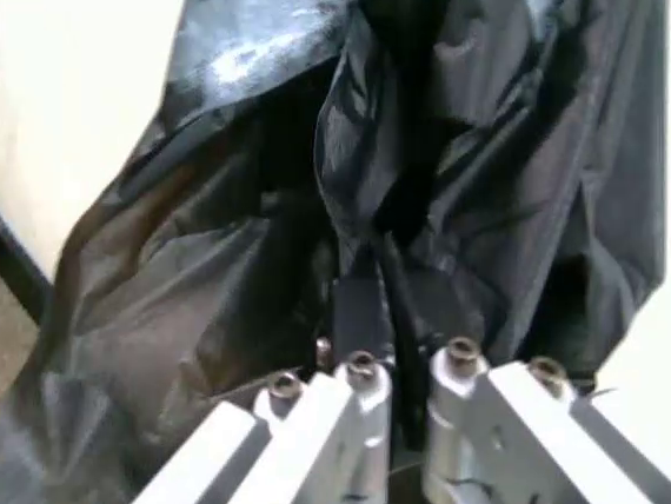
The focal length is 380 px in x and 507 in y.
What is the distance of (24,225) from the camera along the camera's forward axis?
45.4 cm

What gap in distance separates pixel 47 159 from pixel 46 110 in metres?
0.040

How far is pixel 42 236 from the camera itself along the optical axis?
1.461 feet

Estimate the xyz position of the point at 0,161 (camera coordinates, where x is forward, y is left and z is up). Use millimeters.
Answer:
(449, 393, 79)

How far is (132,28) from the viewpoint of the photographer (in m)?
0.355

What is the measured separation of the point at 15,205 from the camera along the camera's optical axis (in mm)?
453

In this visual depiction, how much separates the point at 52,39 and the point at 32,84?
50 mm

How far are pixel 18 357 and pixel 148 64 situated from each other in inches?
12.20

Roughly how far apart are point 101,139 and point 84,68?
0.054 metres

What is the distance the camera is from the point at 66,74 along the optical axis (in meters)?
0.392

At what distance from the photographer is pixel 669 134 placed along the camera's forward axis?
0.233 meters

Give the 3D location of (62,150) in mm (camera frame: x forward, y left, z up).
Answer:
(411, 293, 82)

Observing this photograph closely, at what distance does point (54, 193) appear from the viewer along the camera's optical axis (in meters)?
0.426

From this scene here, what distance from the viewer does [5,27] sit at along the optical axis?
410mm

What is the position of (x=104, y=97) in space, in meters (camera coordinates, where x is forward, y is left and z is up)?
(0.379, 0.229, 0.115)

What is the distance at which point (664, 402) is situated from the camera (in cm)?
25.5
